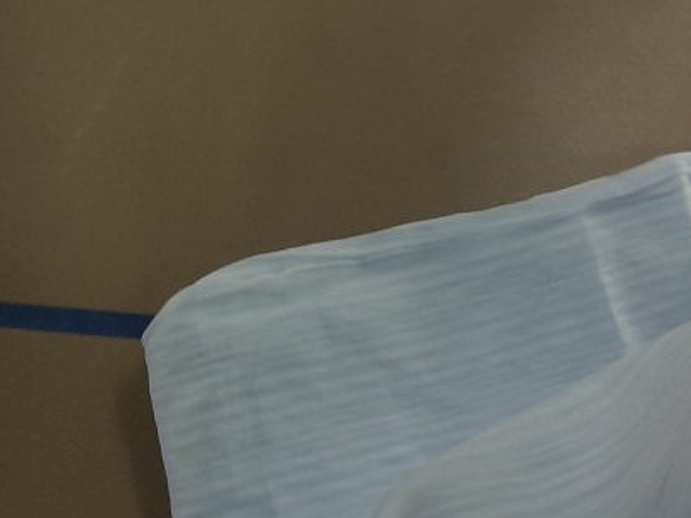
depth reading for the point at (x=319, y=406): 297 mm
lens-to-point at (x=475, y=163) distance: 343 mm
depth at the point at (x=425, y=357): 310 mm
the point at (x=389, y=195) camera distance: 335 mm
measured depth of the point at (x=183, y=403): 292 mm
